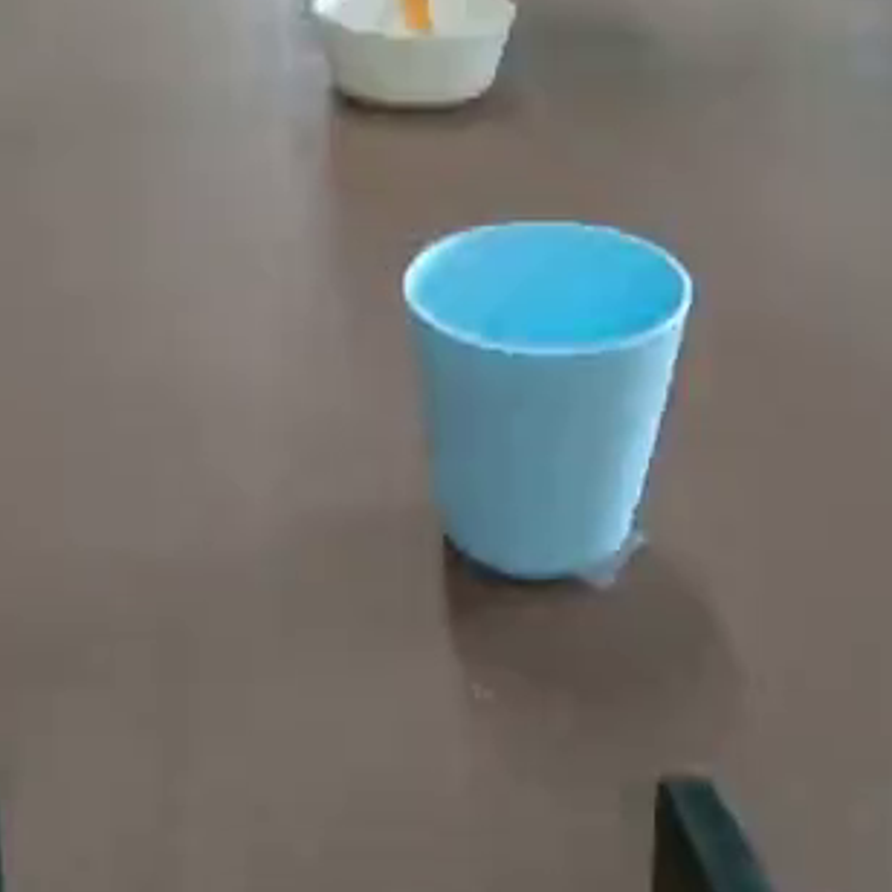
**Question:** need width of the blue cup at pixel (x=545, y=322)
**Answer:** 0.062 m

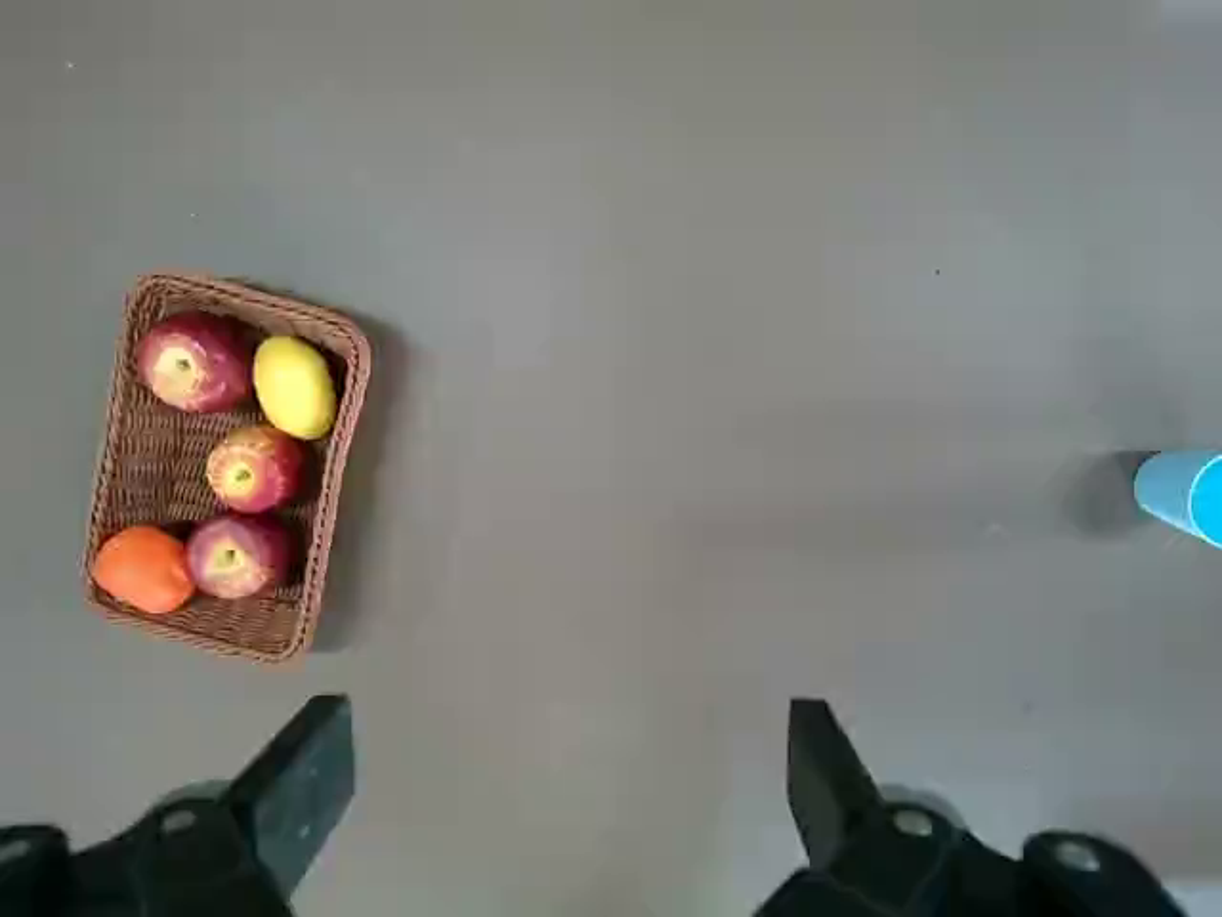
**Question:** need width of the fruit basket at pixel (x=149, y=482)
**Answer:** 0.193 m

